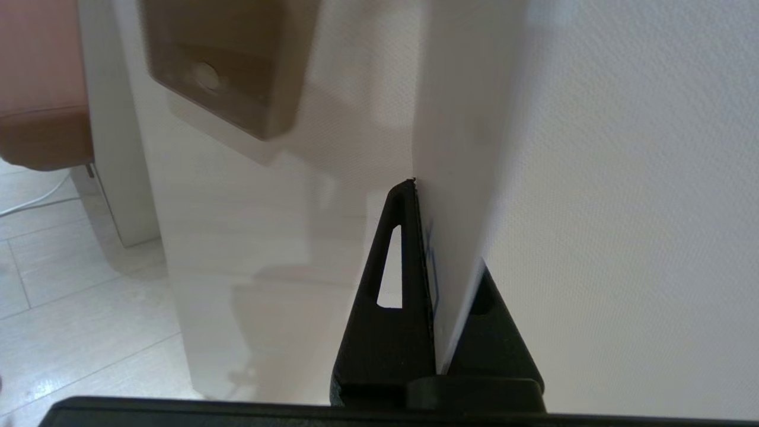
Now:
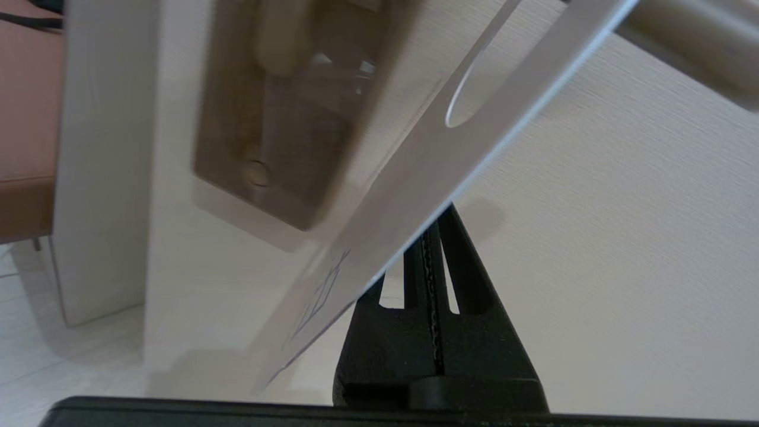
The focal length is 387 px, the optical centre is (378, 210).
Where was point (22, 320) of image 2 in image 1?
[86, 239]
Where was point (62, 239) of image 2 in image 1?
[103, 165]
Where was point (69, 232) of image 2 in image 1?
[109, 160]
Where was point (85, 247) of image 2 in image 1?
[127, 174]
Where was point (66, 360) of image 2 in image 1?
[124, 275]
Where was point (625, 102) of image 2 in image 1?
out of view
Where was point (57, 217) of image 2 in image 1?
[97, 145]
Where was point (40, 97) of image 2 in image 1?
[69, 24]
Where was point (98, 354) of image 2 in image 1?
[150, 272]
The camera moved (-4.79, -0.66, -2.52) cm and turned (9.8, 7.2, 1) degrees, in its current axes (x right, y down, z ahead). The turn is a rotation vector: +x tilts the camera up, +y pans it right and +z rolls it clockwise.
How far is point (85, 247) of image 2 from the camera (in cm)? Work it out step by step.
In image 1: (127, 174)
Lens distortion: small
Without the rotation = (127, 174) rotated by (-9.8, -7.2, -1) degrees = (51, 245)
Shift in x = 51 − 85 = -34 px
Pixels from centre = 51 − 378 = -327 px
Depth = (focal length × move right − pixels from centre × move ahead) / shift = (387 × (-4.79) − (-327) × (-2.52)) / (-34) = (-1853.73 − 824.04) / (-34) = -2677.77 / (-34) = 78.8 cm
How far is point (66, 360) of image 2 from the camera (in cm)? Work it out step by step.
In image 1: (124, 275)
Lens distortion: small
Without the rotation = (124, 275) rotated by (-9.8, -7.2, -1) degrees = (34, 362)
Shift in x = 34 − 66 = -32 px
Pixels from centre = 34 − 378 = -344 px
Depth = (focal length × move right − pixels from centre × move ahead) / shift = (387 × (-4.79) − (-344) × (-2.52)) / (-32) = (-1853.73 − 866.88) / (-32) = -2720.61 / (-32) = 85.0 cm
